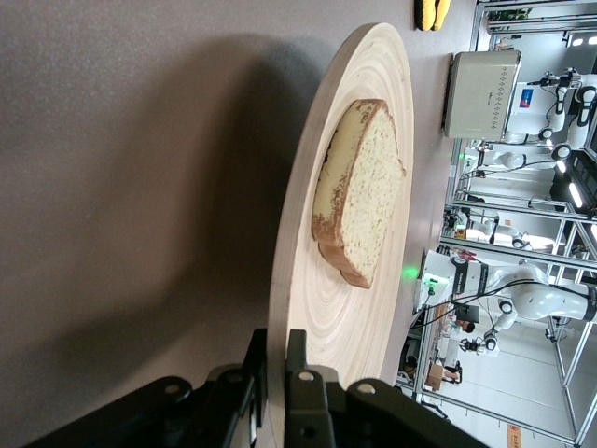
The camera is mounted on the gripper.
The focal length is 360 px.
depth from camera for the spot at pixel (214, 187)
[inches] 7.3
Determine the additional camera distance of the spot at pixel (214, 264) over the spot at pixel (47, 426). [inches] 2.8
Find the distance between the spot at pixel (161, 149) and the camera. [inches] 6.0
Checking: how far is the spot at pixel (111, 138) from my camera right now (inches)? 5.1
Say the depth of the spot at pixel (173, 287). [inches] 6.8
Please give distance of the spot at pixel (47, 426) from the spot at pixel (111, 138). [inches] 4.1
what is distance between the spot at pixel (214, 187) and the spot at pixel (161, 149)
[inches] 1.6
